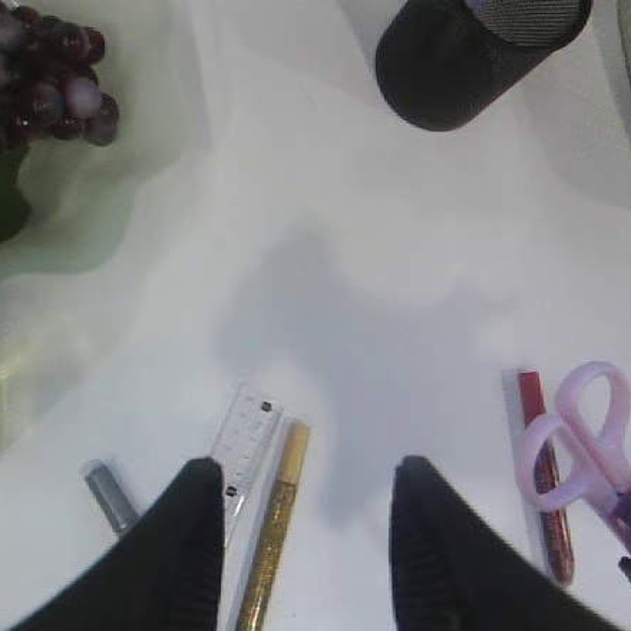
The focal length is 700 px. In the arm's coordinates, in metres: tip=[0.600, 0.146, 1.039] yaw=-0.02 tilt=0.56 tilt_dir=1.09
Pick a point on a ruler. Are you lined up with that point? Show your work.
Ruler: at (241, 456)
Going straight down, the gripper lands at: (167, 443)
Gap right in the picture ~ 0.041 m
Gap up in the picture ~ -0.007 m
Picture right, in the arm's axes = (cos(yaw), sin(yaw)) = (cos(-0.02), sin(-0.02)) = (1.000, -0.020)
Picture up, in the arm's axes = (-sin(yaw), cos(yaw)) = (0.020, 1.000)
Move = gap right * picture right + gap up * picture up = 0.041 * (1.000, -0.020) + (-0.007) * (0.020, 1.000) = (0.041, -0.008) m
Target = tip + move = (0.600, 0.146) + (0.041, -0.008) = (0.641, 0.138) m
Distance to move = sqrt(0.041**2 + (-0.008)**2) = 0.042 m
Lined up (within 0.02 m)? 0.042 >= 0.02, so no
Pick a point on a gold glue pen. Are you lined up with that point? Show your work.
Gold glue pen: at (268, 561)
Going straight down, the gripper lands at: (167, 443)
Gap right in the picture ~ 0.055 m
Gap up in the picture ~ -0.062 m
Picture right, in the arm's axes = (cos(yaw), sin(yaw)) = (cos(-0.02), sin(-0.02)) = (1.000, -0.020)
Picture up, in the arm's axes = (-sin(yaw), cos(yaw)) = (0.020, 1.000)
Move = gap right * picture right + gap up * picture up = 0.055 * (1.000, -0.020) + (-0.062) * (0.020, 1.000) = (0.054, -0.063) m
Target = tip + move = (0.600, 0.146) + (0.054, -0.063) = (0.654, 0.083) m
Distance to move = sqrt(0.054**2 + (-0.063)**2) = 0.083 m
Lined up (within 0.02 m)? 0.083 >= 0.02, so no
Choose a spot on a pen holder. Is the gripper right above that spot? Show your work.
Pen holder: at (475, 49)
Going straight down, the gripper lands at: (167, 443)
Gap right in the picture ~ 0.142 m
Gap up in the picture ~ 0.202 m
Picture right, in the arm's axes = (cos(yaw), sin(yaw)) = (cos(-0.02), sin(-0.02)) = (1.000, -0.020)
Picture up, in the arm's axes = (-sin(yaw), cos(yaw)) = (0.020, 1.000)
Move = gap right * picture right + gap up * picture up = 0.142 * (1.000, -0.020) + 0.202 * (0.020, 1.000) = (0.146, 0.199) m
Target = tip + move = (0.600, 0.146) + (0.146, 0.199) = (0.746, 0.345) m
Distance to move = sqrt(0.146**2 + 0.199**2) = 0.247 m
Lined up (within 0.02 m)? 0.247 >= 0.02, so no
